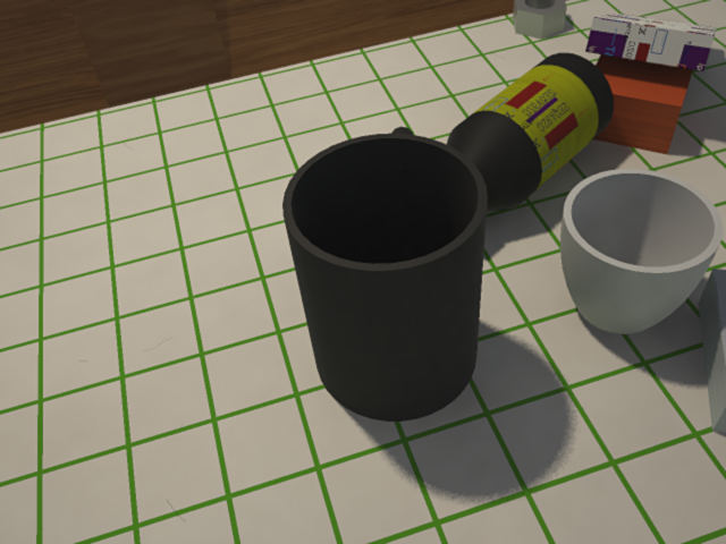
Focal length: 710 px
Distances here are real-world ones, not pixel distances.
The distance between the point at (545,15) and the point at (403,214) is 243 mm.
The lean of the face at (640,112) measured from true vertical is 0 degrees.
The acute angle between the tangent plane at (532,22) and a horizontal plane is 90 degrees.
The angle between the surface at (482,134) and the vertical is 61 degrees.
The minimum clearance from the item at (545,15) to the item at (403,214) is 205 mm.
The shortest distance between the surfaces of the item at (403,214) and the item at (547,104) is 9 mm.
